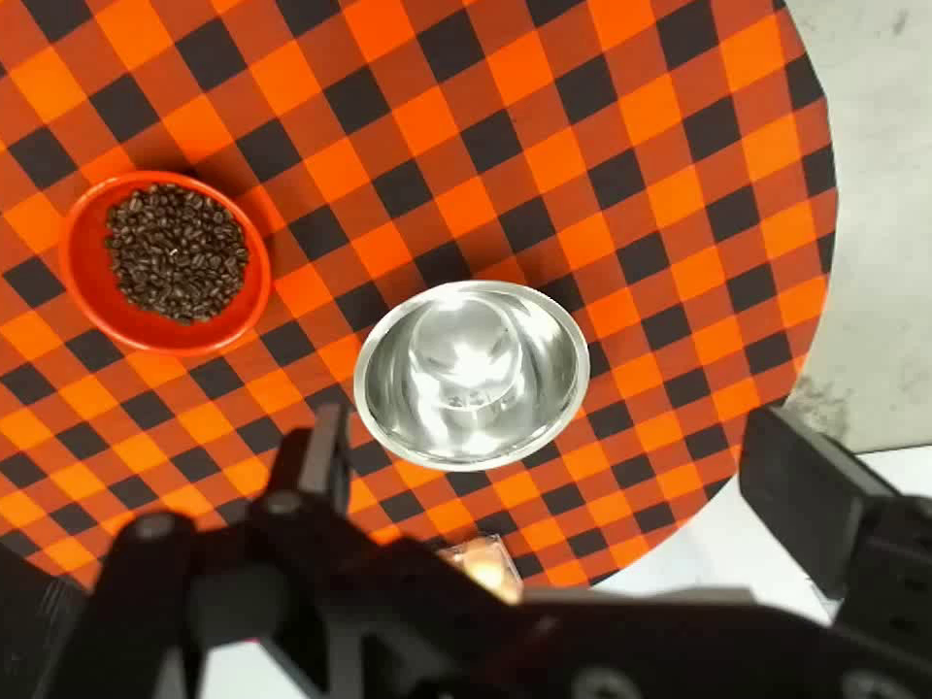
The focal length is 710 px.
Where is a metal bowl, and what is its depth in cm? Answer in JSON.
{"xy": [474, 355], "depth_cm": 67.1}
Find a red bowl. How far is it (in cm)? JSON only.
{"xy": [129, 323], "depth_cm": 63.0}
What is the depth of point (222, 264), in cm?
61.3
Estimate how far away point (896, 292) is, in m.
1.518
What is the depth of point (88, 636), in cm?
8.6
